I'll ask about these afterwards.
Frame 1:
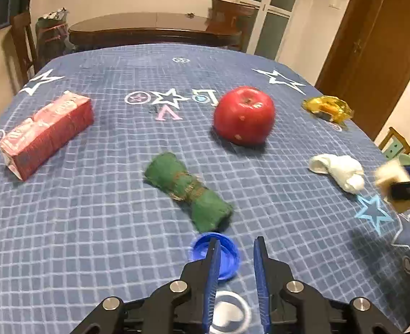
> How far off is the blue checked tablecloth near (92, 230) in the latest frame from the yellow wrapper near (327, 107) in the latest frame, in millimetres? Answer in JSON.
{"result_mm": 465}
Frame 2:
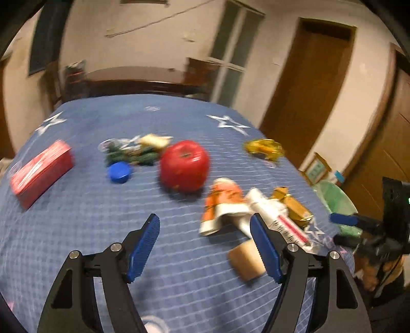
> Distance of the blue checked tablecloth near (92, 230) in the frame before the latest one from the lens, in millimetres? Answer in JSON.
{"result_mm": 180}
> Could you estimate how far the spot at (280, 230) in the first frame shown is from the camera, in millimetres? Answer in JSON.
{"result_mm": 208}
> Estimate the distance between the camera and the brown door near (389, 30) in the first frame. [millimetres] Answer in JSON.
{"result_mm": 1138}
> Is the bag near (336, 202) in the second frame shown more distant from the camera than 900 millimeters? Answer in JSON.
{"result": false}
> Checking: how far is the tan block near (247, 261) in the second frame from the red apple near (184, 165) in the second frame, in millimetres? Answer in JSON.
{"result_mm": 152}
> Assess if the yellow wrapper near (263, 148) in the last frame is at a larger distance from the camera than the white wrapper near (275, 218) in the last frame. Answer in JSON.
{"result": true}
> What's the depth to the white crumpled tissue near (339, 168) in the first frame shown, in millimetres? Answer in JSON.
{"result_mm": 263}
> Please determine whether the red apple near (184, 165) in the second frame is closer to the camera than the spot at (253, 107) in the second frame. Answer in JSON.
{"result": true}
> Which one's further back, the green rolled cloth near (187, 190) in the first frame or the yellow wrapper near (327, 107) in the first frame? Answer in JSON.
{"result": "yellow wrapper"}
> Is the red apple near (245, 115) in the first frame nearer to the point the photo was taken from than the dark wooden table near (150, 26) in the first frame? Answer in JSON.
{"result": true}
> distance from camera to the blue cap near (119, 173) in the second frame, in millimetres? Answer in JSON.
{"result_mm": 233}
